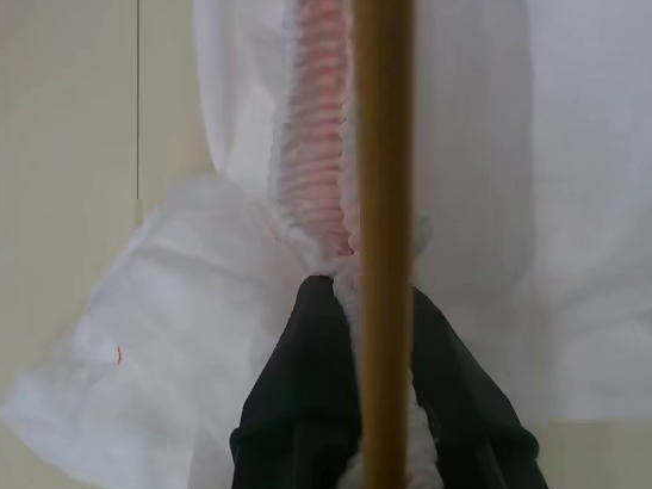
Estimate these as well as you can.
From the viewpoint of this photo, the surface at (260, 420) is 6 cm away.
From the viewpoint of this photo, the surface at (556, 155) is 13 cm away.
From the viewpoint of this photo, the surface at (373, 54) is 8 cm away.
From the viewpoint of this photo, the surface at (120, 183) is 24 cm away.
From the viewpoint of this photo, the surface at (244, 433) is 6 cm away.
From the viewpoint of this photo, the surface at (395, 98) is 8 cm away.
